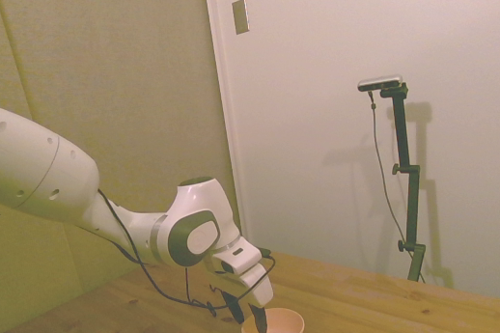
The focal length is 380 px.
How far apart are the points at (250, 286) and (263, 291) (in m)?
0.029
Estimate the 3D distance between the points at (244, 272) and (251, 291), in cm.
3.7
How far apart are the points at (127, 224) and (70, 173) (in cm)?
21.9
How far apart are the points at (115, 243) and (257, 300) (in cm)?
27.7
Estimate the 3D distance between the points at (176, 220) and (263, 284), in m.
0.203
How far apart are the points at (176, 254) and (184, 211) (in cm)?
7.5
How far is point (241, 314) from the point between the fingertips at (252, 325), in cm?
4.2
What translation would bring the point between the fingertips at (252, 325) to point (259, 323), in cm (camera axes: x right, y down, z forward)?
1.5, -2.4, -5.8
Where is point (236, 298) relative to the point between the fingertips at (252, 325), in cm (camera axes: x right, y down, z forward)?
-3.7, -5.3, 1.8
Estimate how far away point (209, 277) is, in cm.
82.3
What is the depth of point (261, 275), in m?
0.697
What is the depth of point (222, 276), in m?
0.773
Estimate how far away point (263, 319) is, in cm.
76.1
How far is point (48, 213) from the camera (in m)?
0.479
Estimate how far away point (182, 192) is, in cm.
67.3
